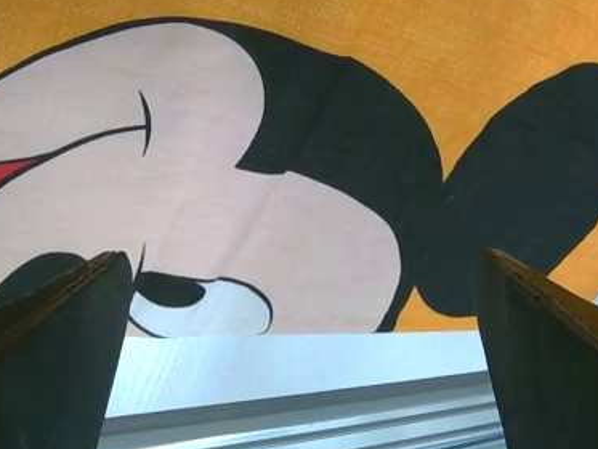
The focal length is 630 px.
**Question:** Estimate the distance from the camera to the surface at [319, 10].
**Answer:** The z-distance from the camera to the surface at [319, 10] is 20.0 centimetres.

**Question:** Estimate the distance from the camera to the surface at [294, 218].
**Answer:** The z-distance from the camera to the surface at [294, 218] is 26.4 centimetres.

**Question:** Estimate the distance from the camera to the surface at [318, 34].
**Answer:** The z-distance from the camera to the surface at [318, 34] is 20.6 centimetres.

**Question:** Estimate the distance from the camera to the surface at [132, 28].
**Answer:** The z-distance from the camera to the surface at [132, 28] is 18.3 centimetres.

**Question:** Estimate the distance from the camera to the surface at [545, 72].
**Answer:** The z-distance from the camera to the surface at [545, 72] is 26.4 centimetres.

